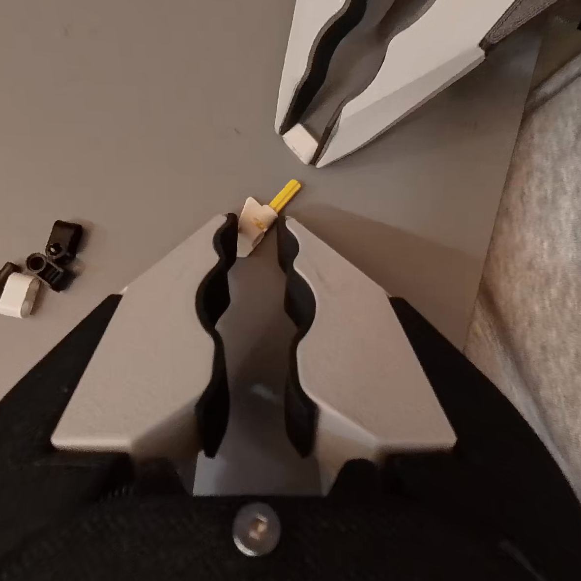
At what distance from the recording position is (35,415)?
6.7 cm

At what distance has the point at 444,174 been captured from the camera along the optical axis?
16.6cm

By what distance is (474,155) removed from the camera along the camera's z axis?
0.17m

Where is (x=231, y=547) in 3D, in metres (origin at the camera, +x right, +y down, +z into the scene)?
(-0.008, 0.031, 0.051)

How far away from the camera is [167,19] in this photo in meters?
0.16

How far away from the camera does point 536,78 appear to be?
7.09 inches

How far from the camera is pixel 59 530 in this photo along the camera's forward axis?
51 millimetres

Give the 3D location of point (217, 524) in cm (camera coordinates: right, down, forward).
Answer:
(-1.0, 2.9, 5.3)

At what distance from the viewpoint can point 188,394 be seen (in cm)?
7.2

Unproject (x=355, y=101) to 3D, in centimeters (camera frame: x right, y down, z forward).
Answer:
(2.1, -6.5, 13.0)

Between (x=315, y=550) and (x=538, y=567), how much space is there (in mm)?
29

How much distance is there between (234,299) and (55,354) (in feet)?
0.25

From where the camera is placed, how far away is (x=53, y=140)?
0.486ft

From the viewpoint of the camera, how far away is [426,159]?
0.17m
